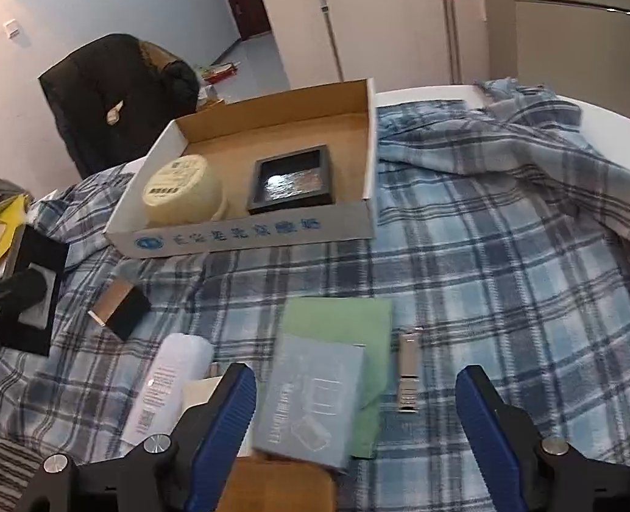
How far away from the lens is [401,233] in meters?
0.265

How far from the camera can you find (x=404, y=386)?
18.8 centimetres

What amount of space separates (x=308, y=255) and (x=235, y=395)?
18.5 cm

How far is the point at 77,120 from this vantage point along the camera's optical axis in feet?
4.054

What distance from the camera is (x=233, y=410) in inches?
3.68

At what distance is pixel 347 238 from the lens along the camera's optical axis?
273mm

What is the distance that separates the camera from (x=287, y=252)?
284 millimetres

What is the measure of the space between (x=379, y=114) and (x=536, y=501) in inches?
15.30

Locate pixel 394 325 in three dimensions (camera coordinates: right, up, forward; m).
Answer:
(0.048, -0.042, 0.219)

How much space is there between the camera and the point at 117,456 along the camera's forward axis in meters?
0.197

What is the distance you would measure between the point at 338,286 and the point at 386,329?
5.3 centimetres

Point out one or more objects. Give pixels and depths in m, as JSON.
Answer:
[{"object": "unsorted blue booklet", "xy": [311, 409], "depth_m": 0.171}]

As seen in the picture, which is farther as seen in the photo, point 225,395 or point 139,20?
point 139,20

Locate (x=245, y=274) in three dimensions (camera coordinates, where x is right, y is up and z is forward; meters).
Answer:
(-0.052, -0.014, 0.277)

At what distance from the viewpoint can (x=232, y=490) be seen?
0.167 m

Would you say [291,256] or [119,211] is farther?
[119,211]

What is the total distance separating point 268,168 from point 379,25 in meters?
1.418

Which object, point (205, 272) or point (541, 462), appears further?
point (205, 272)
